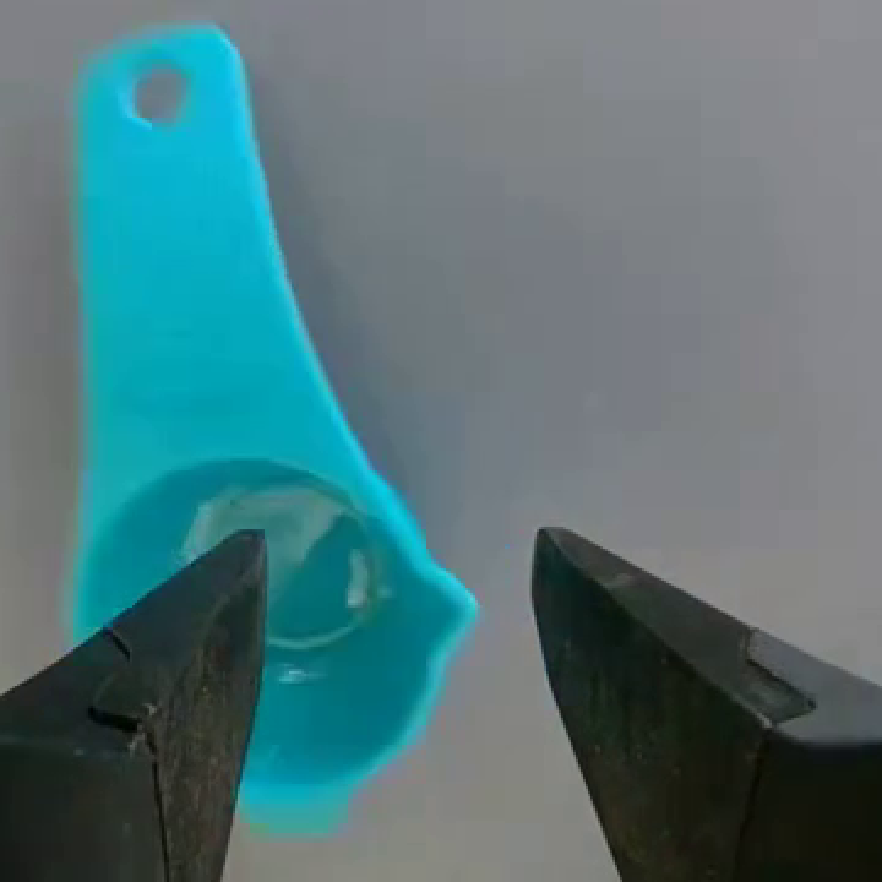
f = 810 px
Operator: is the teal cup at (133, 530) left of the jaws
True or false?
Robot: True
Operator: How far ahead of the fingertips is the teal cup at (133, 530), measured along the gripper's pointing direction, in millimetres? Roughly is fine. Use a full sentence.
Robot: Depth-wise, along the approach, the teal cup at (133, 530) lies in front of the fingers by 33 mm.
